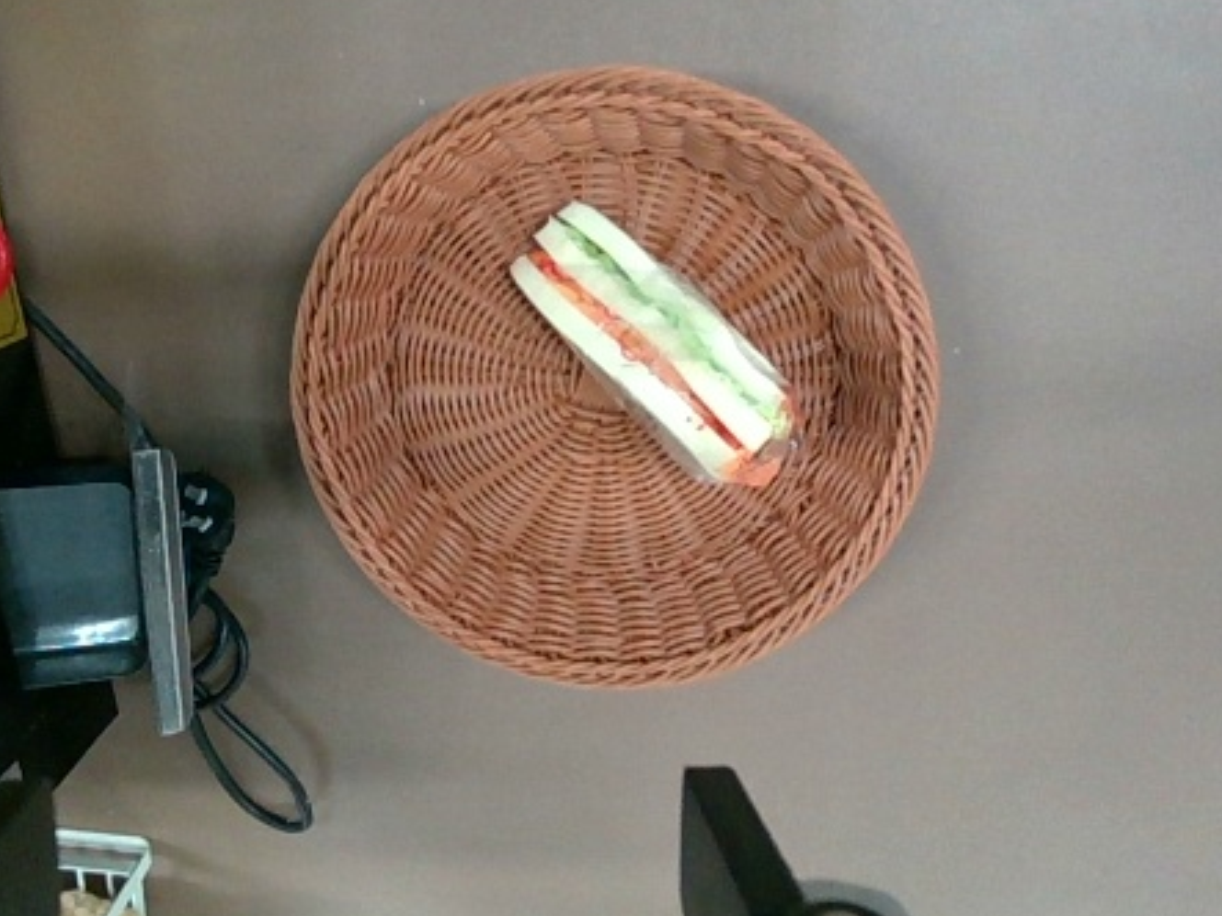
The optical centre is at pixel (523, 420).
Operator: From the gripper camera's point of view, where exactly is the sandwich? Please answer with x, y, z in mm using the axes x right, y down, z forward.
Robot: (41, -46, 448)
